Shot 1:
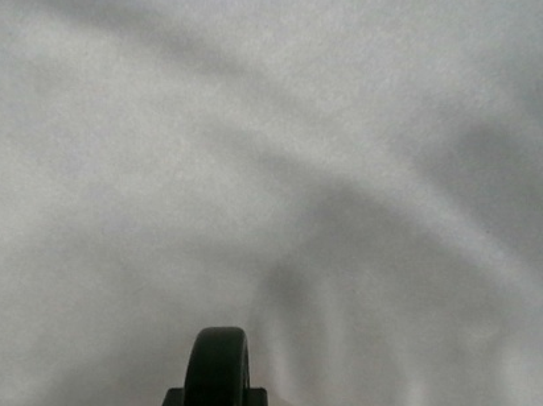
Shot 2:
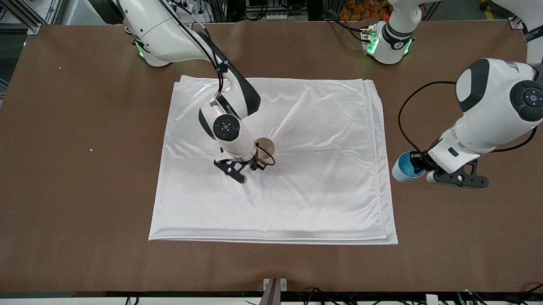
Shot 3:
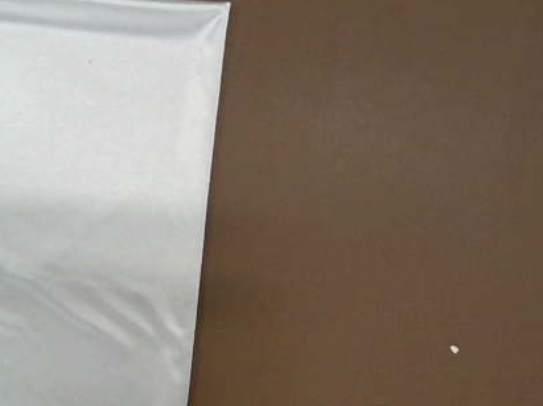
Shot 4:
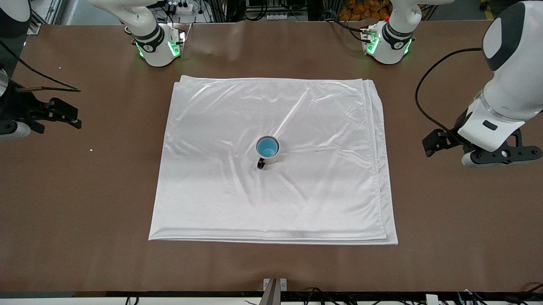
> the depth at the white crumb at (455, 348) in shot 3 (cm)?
59.0 cm
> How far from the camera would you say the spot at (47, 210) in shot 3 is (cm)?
57.7 cm
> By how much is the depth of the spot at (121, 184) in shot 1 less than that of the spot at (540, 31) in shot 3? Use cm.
36.5 cm
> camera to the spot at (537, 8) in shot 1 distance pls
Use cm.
18.8 cm
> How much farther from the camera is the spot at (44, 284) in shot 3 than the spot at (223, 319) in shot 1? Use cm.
37.5 cm
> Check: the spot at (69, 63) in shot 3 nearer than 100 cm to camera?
yes
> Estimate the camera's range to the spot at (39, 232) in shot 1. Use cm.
20.4 cm
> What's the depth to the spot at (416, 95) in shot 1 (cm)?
19.4 cm
